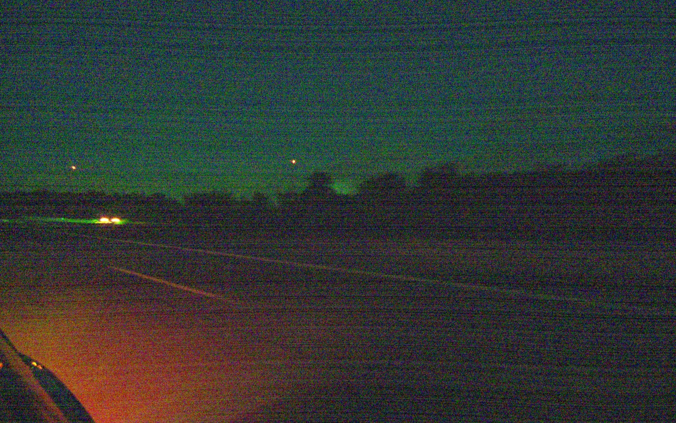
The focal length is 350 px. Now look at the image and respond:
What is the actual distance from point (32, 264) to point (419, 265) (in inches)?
469

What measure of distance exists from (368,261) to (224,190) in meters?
58.4

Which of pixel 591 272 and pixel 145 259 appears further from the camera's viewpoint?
pixel 145 259

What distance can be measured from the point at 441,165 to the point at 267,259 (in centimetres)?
7187

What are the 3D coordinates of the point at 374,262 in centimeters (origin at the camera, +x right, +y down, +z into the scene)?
(127, 155, 1084)

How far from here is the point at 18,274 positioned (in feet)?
30.3

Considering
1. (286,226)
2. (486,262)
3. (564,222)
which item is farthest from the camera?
(286,226)

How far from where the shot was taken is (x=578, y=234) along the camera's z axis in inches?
991

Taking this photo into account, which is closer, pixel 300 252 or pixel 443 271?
pixel 443 271

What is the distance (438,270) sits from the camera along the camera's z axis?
9012 millimetres

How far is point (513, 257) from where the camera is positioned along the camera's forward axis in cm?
839

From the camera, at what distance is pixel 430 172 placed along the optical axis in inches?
3106

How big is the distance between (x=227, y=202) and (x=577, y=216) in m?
48.3

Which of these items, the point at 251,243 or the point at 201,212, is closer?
the point at 251,243

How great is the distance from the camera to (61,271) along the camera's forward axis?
377 inches

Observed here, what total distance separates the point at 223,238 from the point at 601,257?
1472 centimetres

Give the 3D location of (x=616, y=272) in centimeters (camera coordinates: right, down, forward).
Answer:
(572, 122, 708)

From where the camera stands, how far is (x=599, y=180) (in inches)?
2157

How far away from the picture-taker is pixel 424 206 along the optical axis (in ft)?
120

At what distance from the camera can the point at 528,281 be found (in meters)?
7.48

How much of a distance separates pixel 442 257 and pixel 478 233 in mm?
22881

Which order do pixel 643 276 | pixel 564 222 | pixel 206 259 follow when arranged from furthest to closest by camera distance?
pixel 564 222, pixel 206 259, pixel 643 276

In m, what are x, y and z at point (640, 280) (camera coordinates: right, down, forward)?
(5.93, 1.31, 6.76)
